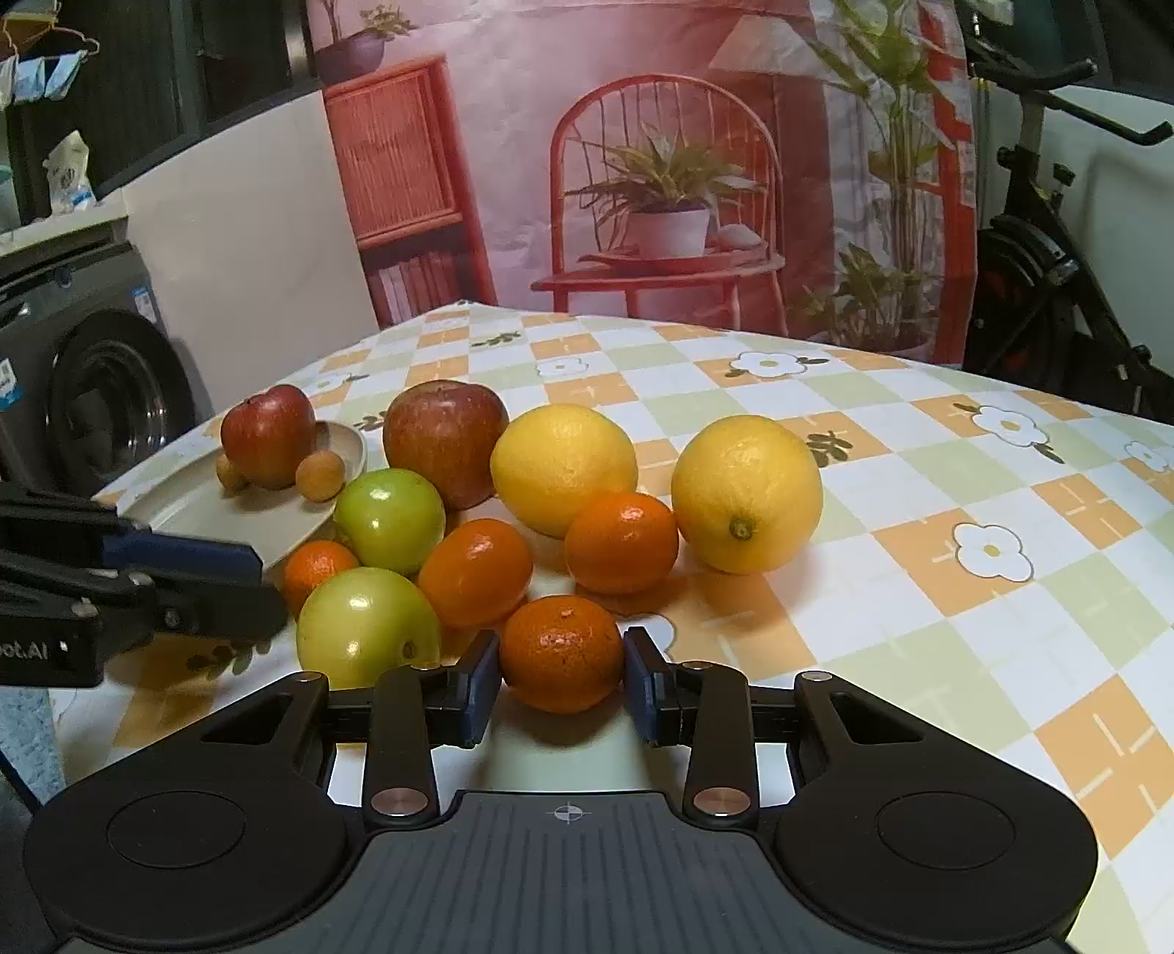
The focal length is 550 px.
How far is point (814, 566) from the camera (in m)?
0.196
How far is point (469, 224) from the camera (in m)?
0.806
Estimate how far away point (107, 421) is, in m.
0.949
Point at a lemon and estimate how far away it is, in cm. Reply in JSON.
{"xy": [748, 488], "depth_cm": 16.7}
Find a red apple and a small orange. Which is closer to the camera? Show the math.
Red apple: at (266, 435), depth ≈ 27.8 cm
Small orange: at (621, 544), depth ≈ 18.6 cm
Depths: 18.6 < 27.8
Answer: small orange
